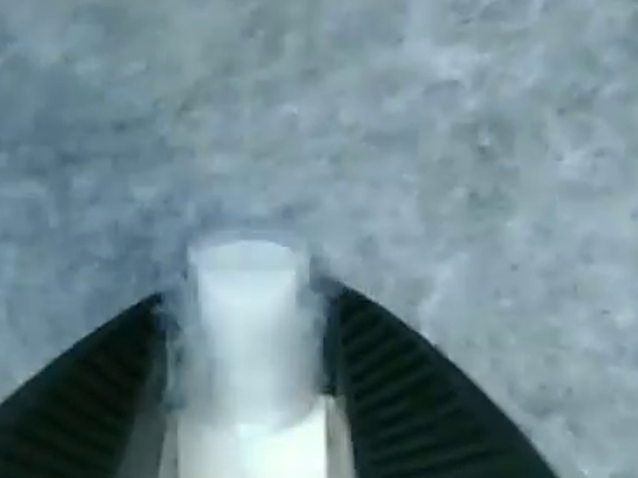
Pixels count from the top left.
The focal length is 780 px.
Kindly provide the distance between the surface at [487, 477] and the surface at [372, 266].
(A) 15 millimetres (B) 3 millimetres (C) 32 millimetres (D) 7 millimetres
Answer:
C
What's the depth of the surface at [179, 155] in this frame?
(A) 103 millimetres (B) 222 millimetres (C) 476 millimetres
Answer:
A
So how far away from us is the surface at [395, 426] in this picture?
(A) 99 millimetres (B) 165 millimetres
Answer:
A
